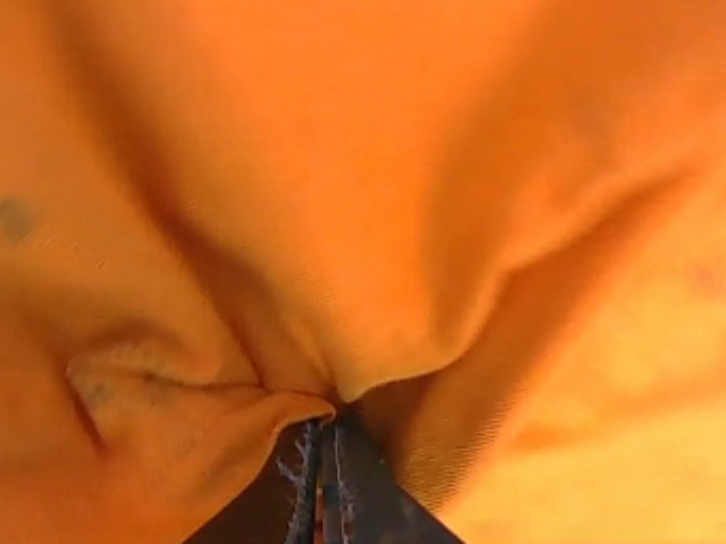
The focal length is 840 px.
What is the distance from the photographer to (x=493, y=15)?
0.130 m

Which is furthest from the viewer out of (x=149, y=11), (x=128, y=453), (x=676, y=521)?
(x=676, y=521)

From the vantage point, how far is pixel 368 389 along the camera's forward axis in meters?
0.141

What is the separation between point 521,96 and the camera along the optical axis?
5.21 inches

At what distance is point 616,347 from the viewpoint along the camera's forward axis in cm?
14.6

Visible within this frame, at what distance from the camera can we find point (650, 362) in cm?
15.0

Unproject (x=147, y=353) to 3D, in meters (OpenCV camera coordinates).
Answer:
(-0.037, 0.014, 0.140)

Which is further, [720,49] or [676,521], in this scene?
[676,521]

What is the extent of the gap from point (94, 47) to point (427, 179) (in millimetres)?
55

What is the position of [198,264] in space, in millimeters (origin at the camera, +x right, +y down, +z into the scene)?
(-27, -1, 138)

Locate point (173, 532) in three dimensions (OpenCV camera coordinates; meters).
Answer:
(-0.034, 0.047, 0.146)

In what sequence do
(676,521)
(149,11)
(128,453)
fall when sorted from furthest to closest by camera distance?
(676,521)
(128,453)
(149,11)

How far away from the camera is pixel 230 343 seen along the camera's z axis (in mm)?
139

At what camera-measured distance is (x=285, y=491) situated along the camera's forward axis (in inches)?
3.99

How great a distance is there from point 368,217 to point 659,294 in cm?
5.2

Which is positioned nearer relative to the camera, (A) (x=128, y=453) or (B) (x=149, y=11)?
(B) (x=149, y=11)

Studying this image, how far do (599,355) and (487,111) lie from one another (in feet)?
0.155

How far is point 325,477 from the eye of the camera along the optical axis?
0.109 meters

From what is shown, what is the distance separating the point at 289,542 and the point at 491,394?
6.3cm

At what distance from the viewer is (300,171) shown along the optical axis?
13.1cm

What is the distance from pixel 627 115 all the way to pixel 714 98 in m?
0.014
